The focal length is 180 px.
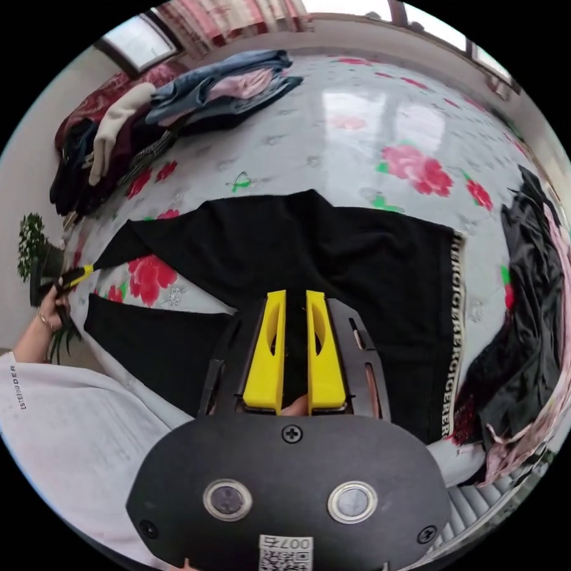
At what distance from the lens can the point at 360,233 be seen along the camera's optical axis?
0.691 feet

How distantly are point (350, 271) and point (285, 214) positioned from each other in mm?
117

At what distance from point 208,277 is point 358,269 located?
20.4 centimetres

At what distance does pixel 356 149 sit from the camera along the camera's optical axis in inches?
9.78

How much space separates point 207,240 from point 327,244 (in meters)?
0.179

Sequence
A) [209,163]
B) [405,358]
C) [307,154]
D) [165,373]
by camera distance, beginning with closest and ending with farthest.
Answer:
[405,358]
[165,373]
[307,154]
[209,163]

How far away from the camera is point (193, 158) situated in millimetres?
335

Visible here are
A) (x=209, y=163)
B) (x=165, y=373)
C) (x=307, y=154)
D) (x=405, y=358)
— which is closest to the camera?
(x=405, y=358)

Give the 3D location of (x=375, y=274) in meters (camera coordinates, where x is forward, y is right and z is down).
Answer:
(0.197, 0.109, -0.014)

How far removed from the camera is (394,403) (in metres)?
0.161

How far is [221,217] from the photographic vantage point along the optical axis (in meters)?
0.253

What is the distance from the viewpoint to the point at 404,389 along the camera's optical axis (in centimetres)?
16.3

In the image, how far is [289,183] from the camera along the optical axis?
0.835 ft

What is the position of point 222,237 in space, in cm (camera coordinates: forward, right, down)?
(24.9, -9.5, -7.3)

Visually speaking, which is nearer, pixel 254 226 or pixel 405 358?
pixel 405 358

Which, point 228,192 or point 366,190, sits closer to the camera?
point 366,190

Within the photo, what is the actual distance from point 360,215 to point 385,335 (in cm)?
15.7

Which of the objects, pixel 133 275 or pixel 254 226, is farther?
pixel 133 275

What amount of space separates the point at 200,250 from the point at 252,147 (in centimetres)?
24.1

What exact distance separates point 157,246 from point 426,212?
463 millimetres

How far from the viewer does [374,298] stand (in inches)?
7.55

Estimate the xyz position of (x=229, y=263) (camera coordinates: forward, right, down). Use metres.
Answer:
(0.237, -0.078, -0.031)

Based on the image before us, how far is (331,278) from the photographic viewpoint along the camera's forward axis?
20.7cm
